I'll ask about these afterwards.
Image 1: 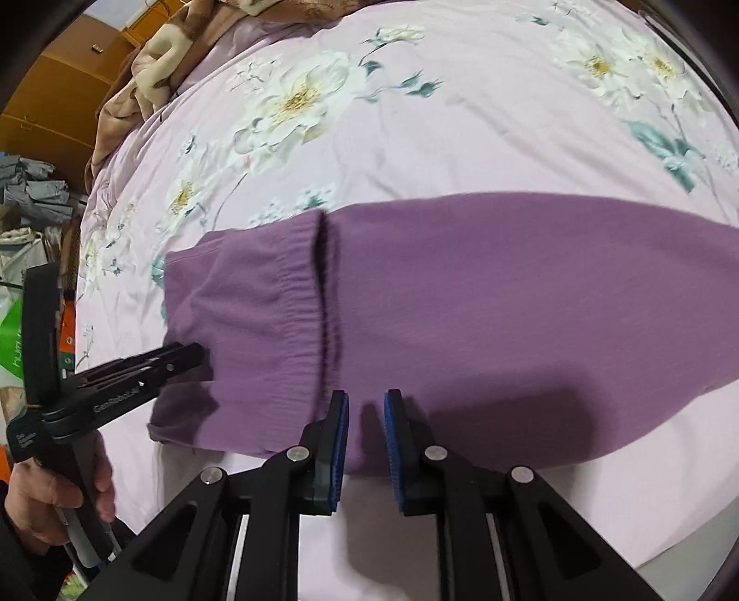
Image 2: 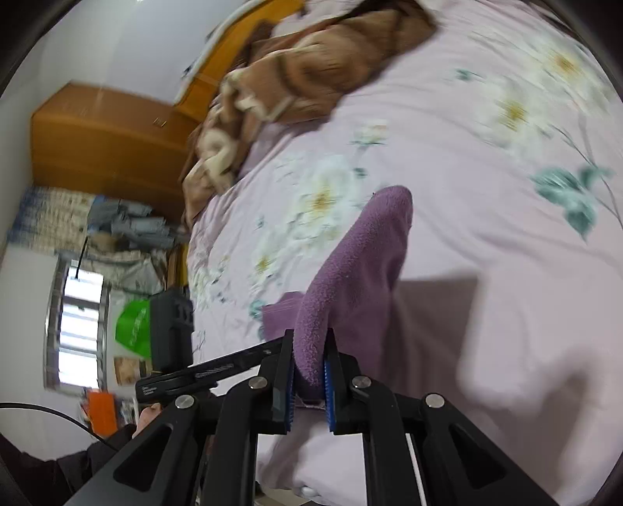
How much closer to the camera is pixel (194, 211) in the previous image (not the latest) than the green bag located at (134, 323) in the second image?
947 millimetres

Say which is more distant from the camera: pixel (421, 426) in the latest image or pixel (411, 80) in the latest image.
Pixel (411, 80) in the latest image

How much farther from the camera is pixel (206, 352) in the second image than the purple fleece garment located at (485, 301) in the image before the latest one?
584 millimetres

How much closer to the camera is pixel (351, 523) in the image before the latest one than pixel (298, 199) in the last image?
374 millimetres

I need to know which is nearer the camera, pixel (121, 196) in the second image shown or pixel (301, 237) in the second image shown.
Pixel (301, 237) in the second image shown

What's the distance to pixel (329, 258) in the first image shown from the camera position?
173 millimetres

